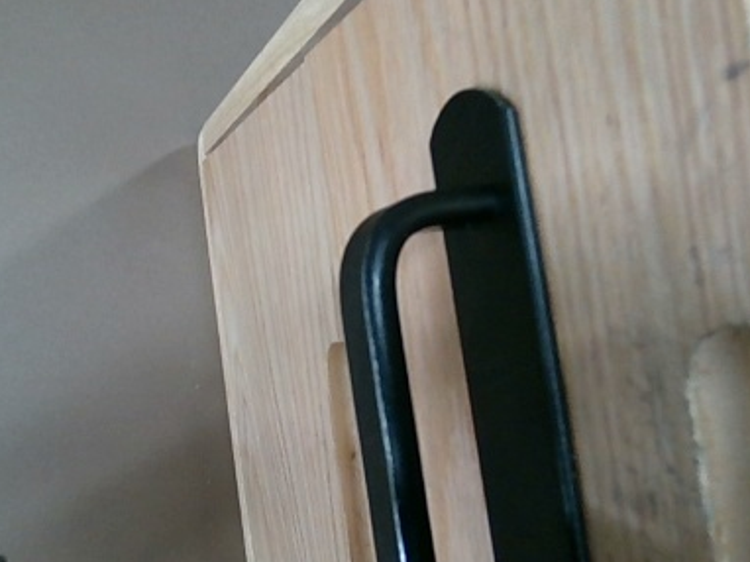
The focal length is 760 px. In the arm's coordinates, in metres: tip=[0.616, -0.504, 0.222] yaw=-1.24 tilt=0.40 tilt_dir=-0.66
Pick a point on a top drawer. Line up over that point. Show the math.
Top drawer: pixel (285, 376)
Spot straight below the gripper: (104, 420)
Error right in the picture ≈ 0.059 m
Error up in the picture ≈ 0.024 m
Picture right, in the arm's axes = (cos(yaw), sin(yaw)) = (cos(-1.24), sin(-1.24)) = (0.325, -0.946)
Picture up, in the arm's axes = (-sin(yaw), cos(yaw)) = (0.946, 0.325)
Move = error right · picture right + error up · picture up = 0.059 · (0.325, -0.946) + 0.024 · (0.946, 0.325) = (0.042, -0.048) m
New position = tip + move = (0.616, -0.504) + (0.042, -0.048) = (0.658, -0.552) m
Distance to move = √(0.042² + (-0.048)²) = 0.064 m
Lined up already (within 0.02 m)? 0.064 ≥ 0.02, so no
